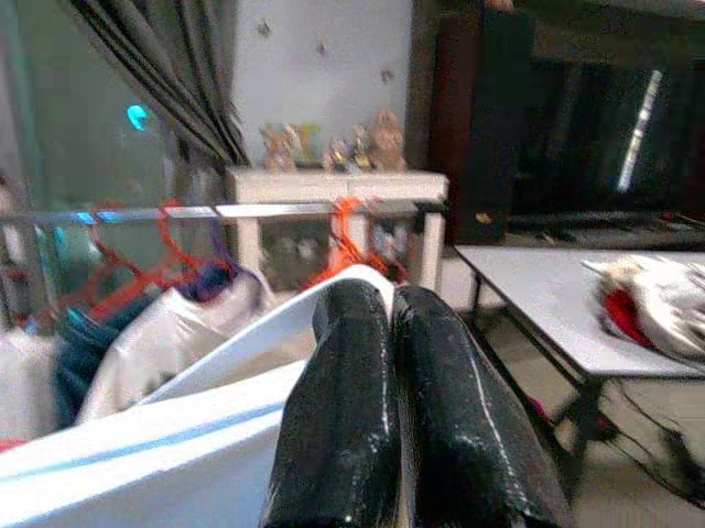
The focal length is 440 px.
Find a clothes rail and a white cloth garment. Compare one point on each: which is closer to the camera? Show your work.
Clothes rail: at (390, 208), depth ≈ 67.5 cm
White cloth garment: at (177, 330), depth ≈ 53.5 cm
Compare the depths: 53.5 < 67.5
Answer: white cloth garment
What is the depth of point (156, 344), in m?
0.51
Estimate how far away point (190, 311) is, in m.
0.55
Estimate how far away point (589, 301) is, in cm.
84.6
